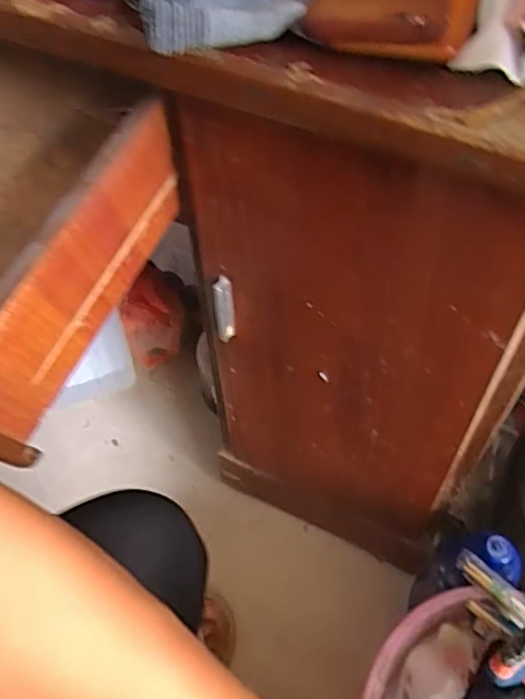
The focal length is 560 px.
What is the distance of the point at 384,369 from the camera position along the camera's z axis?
0.481 metres

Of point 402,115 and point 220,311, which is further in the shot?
point 220,311

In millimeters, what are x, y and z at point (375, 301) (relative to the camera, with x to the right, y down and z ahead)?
(89, -38, 427)

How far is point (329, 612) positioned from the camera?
78.3 cm

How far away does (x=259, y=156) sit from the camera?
0.370 m

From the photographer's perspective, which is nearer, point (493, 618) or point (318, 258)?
point (318, 258)

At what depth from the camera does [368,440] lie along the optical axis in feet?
1.902

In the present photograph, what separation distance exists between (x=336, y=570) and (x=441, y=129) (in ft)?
2.270

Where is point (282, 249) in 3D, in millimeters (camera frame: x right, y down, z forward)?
(17, -81, 444)

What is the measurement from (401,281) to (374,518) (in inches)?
17.03

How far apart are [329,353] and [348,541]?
428 mm

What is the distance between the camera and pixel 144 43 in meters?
0.316

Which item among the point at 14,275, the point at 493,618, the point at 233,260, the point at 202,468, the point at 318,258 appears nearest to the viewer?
the point at 14,275

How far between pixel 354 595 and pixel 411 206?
0.621m

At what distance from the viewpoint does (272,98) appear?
0.974 feet

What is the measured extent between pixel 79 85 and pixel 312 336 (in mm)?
305

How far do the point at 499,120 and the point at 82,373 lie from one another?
2.470 ft

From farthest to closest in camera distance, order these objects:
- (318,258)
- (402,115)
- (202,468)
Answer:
(202,468) → (318,258) → (402,115)

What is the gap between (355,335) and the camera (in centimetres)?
46.6

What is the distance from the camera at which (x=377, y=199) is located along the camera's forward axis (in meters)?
0.342

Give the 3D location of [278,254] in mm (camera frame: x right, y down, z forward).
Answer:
(14, -79, 451)

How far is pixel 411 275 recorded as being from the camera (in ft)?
1.257

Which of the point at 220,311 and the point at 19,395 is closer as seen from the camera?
the point at 19,395
